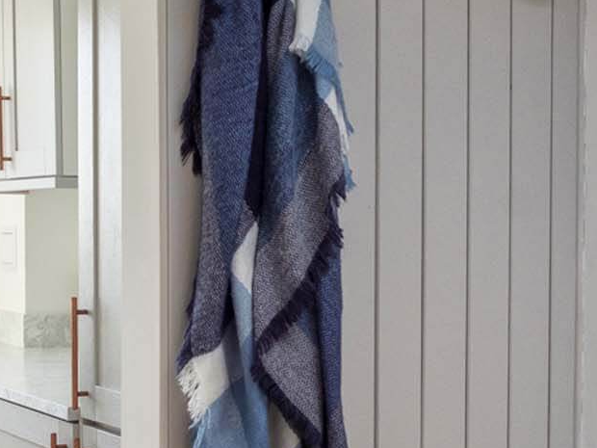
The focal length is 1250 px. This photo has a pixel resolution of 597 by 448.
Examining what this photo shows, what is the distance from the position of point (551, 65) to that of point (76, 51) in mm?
1288

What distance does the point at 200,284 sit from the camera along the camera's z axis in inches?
64.4

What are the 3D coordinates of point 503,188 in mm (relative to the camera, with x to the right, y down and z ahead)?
(319, -54, 1976)

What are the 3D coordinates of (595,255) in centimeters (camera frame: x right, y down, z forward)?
(48, 5, 205)

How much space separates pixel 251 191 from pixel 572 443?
77cm

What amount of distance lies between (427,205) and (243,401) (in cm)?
45

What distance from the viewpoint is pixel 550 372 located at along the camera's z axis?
6.67 ft

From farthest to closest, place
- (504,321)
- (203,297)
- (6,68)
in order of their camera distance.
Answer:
(6,68)
(504,321)
(203,297)

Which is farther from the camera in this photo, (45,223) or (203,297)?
(45,223)

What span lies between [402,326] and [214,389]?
370 mm

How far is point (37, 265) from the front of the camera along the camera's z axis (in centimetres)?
359

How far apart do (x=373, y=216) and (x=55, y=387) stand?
106cm

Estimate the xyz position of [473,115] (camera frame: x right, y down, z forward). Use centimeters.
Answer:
(27, -17, 194)

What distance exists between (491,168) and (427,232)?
16cm

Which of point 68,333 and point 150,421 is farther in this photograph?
point 68,333

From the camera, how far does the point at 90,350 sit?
2324 millimetres

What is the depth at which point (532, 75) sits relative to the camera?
201cm

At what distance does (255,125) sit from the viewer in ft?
5.44

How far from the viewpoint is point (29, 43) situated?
306 centimetres

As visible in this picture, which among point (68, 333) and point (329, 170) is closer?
point (329, 170)

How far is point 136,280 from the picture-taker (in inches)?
68.6

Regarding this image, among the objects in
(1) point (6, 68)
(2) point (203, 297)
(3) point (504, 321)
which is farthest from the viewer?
(1) point (6, 68)

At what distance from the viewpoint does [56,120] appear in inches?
115
